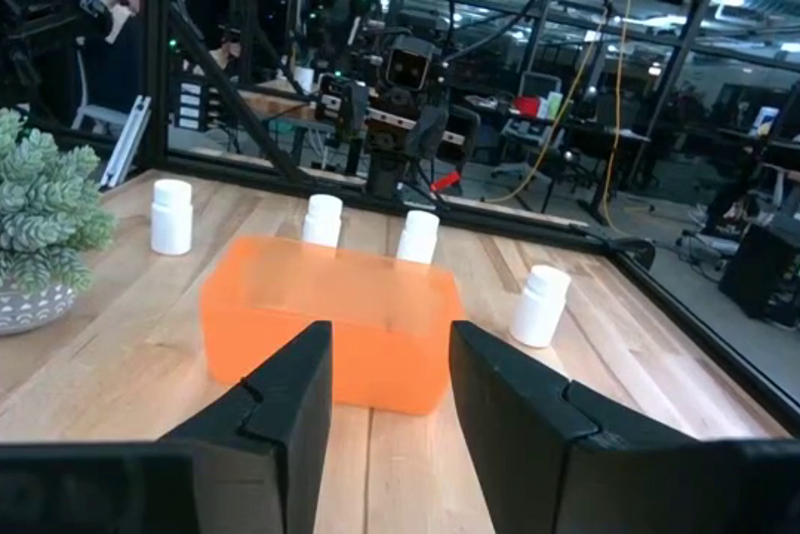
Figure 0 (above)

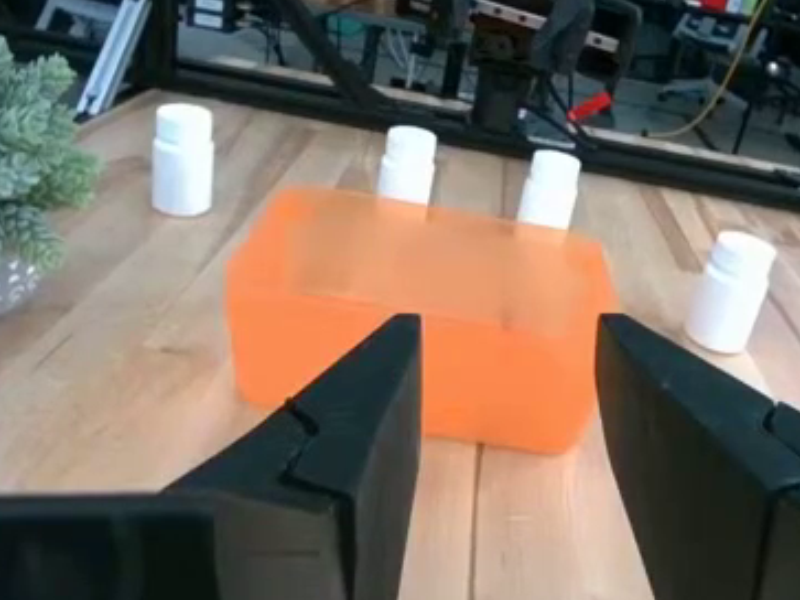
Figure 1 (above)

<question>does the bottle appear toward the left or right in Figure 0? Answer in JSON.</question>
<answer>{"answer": "left"}</answer>
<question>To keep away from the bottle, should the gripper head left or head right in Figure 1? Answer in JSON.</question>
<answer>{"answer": "left"}</answer>
